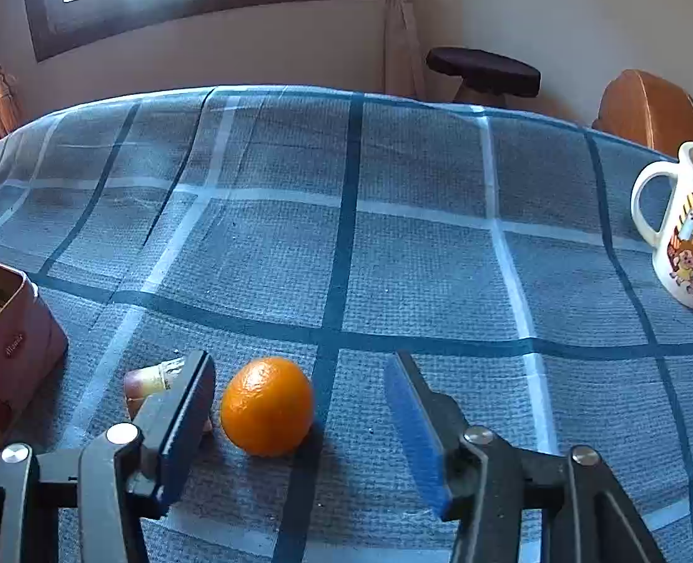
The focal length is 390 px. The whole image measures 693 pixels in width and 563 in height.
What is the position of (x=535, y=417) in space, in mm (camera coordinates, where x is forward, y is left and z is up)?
(154, -89, -63)

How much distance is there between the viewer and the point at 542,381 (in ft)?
0.548

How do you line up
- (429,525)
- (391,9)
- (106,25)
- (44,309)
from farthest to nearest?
(391,9) → (106,25) → (44,309) → (429,525)

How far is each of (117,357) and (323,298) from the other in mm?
114

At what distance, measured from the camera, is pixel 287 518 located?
0.124 meters

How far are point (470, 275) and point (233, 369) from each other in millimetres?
145

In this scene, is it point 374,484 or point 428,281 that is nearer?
point 374,484

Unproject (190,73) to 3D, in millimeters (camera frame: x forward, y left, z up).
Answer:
(1130, 534, 735)

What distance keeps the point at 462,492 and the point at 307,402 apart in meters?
0.080

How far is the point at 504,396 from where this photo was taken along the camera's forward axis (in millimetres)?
164

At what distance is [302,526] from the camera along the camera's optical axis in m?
0.122

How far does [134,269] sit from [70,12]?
3.666ft

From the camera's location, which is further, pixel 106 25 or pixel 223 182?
pixel 106 25

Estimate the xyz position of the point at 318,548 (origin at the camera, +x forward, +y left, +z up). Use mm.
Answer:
(116, 7, -99)

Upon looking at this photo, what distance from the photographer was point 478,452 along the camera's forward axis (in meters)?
0.073

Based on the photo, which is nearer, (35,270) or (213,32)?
(35,270)

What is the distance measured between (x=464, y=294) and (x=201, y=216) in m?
0.176

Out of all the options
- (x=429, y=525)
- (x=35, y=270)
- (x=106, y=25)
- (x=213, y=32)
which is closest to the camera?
(x=429, y=525)

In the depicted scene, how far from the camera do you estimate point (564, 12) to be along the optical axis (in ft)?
4.830

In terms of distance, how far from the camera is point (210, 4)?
103.4cm

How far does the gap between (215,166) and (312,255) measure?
0.114 meters

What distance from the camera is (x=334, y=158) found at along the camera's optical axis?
0.270 meters

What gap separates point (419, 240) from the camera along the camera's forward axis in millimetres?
242
